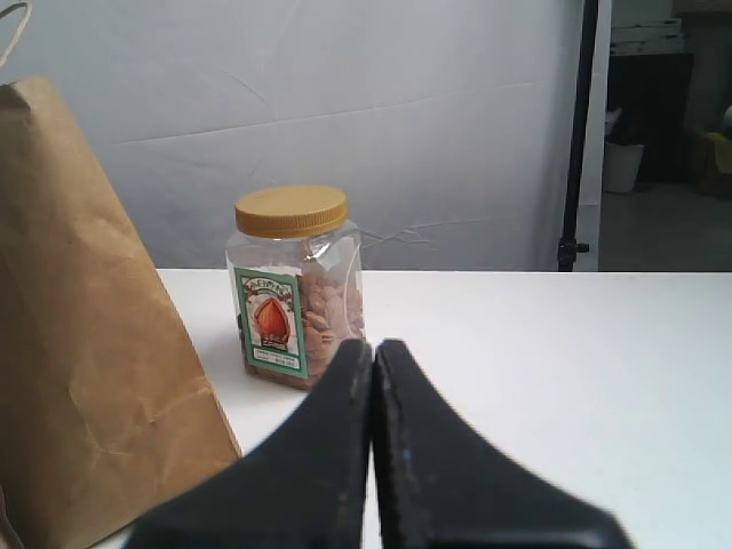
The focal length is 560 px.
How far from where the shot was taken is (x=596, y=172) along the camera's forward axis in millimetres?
1010

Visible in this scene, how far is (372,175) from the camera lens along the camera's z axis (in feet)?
3.340

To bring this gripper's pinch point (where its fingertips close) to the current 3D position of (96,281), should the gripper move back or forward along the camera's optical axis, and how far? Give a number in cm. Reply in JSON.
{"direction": "forward", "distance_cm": 21.0}

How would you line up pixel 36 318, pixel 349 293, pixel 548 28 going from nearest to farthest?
pixel 36 318, pixel 349 293, pixel 548 28

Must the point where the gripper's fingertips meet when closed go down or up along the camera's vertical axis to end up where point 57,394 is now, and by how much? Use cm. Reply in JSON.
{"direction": "down", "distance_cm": 4.8}

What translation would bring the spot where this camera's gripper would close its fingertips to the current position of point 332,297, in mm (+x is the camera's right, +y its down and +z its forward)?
(-30, 7, 375)

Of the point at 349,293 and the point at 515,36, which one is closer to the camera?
the point at 349,293

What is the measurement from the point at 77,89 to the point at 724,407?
104.1 centimetres

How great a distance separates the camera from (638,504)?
37.5 cm

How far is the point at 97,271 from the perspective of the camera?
1.078ft

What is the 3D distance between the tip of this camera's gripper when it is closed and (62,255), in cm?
25.8

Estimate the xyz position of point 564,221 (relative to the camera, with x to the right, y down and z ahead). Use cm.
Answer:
(35.7, -5.5, 101.1)

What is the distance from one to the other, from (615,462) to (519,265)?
69.9 centimetres

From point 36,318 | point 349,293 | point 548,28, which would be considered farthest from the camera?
point 548,28

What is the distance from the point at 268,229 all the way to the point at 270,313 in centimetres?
7.8

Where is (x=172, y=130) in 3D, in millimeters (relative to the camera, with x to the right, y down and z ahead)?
(-346, -218, 1019)

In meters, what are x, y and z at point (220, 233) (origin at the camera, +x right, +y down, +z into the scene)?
(-0.278, -0.035, 1.087)

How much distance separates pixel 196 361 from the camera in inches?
15.45

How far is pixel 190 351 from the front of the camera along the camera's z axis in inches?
15.26

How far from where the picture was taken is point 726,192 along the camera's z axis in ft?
10.249

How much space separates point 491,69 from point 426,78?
0.356 feet

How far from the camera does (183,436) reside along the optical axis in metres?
0.394

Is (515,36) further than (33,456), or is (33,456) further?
(515,36)

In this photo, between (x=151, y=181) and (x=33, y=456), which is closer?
(x=33, y=456)

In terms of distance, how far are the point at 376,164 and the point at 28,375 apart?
0.758 m

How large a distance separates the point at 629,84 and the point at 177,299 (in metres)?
3.163

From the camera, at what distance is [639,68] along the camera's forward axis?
10.312 ft
